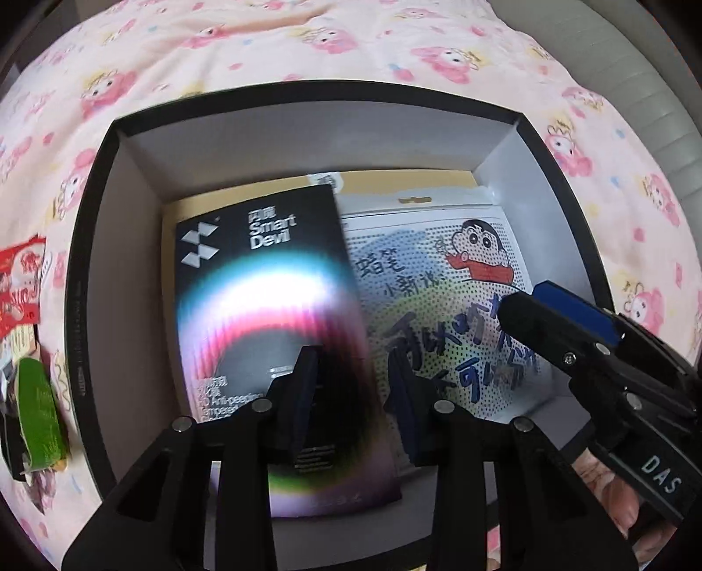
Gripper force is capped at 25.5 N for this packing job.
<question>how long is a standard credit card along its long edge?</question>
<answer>About 85.6 mm</answer>
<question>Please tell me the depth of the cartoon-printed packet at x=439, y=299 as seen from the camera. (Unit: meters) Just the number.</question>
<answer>0.166</answer>
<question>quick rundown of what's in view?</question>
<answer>A grey box with a black rim holding a black Smart Devil pack, a cartoon-printed packet and a tan piece behind them, plus red and green wrappers on a pink patterned cloth.</answer>
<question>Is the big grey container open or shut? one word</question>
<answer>Open</answer>
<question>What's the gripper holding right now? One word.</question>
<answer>Nothing</answer>
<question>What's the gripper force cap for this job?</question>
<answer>The gripper force is capped at 25.5 N.</answer>
